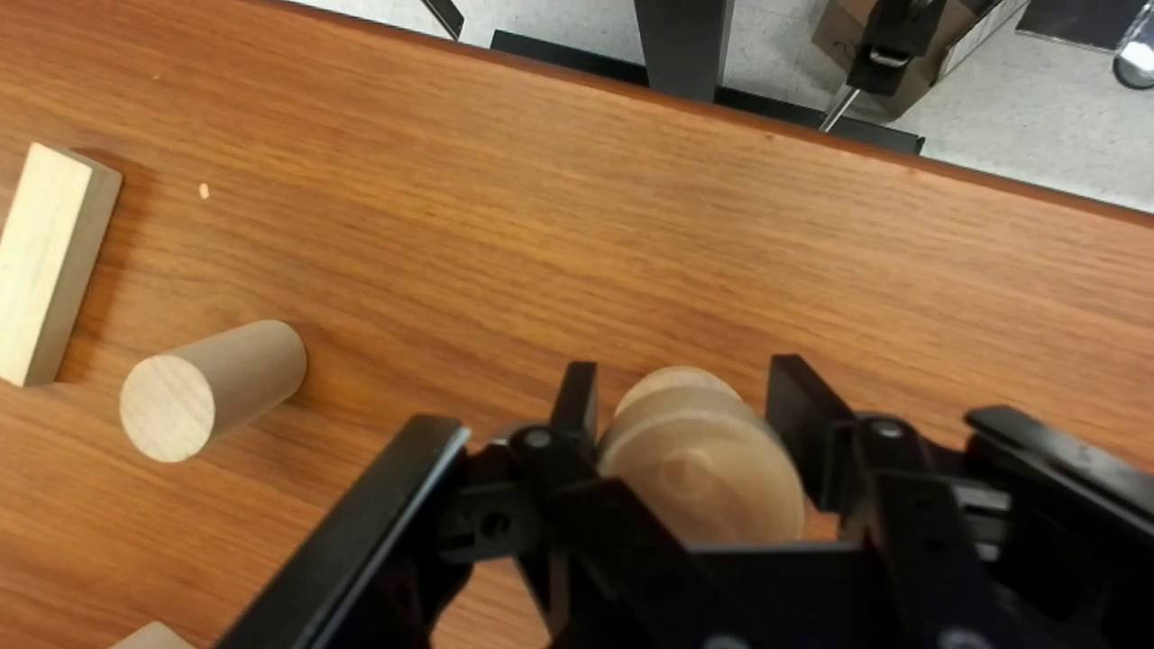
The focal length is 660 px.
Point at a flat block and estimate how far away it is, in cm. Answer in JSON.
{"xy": [45, 262], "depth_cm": 25.7}
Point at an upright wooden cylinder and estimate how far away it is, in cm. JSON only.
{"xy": [212, 392], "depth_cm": 19.5}
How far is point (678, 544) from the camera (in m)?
0.090
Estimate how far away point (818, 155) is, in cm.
22.6
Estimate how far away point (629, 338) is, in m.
0.240
